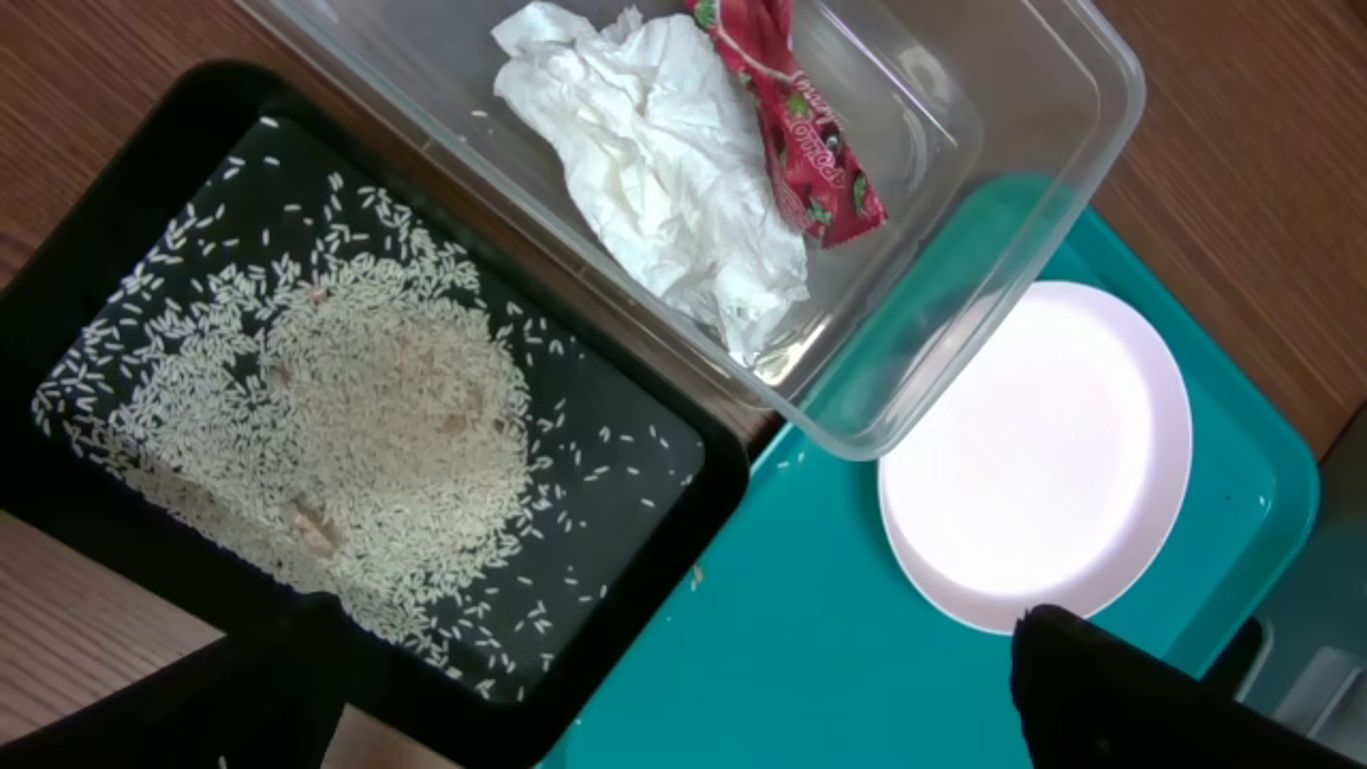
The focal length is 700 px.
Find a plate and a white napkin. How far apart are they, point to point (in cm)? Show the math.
Plate: at (1032, 481), depth ≈ 37.9 cm
White napkin: at (629, 95), depth ≈ 28.6 cm
Gap in the image plane ≈ 27.5 cm
Depth gap = 37.9 - 28.6 = 9.3 cm
Straight-line distance = sqrt(gap in the image plane^2 + depth gap^2) = sqrt(27.5^2 + 9.3^2) = 29.0 cm
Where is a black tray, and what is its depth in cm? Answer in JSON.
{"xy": [58, 492], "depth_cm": 28.5}
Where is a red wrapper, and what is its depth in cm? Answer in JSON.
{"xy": [827, 201], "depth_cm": 28.9}
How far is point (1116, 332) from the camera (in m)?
0.368
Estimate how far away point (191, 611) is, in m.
0.289
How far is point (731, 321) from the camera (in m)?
0.308
